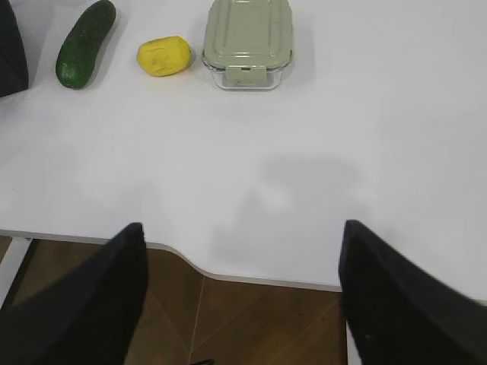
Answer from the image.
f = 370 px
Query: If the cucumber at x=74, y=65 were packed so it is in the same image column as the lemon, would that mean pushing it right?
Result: Yes.
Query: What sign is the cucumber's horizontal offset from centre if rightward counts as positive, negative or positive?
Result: Negative.
